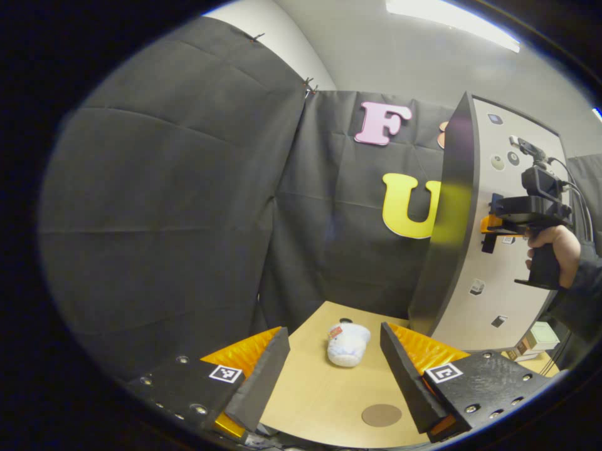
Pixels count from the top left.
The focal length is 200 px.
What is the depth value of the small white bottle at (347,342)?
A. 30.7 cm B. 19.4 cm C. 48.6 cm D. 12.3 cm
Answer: C.
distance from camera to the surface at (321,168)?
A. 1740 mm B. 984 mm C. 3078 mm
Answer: B.
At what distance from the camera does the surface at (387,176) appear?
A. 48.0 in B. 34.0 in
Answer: B.
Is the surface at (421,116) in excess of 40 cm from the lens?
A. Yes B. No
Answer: A.
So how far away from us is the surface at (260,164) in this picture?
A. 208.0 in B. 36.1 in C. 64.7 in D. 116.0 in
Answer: B.
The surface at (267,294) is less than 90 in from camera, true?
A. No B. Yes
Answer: B.
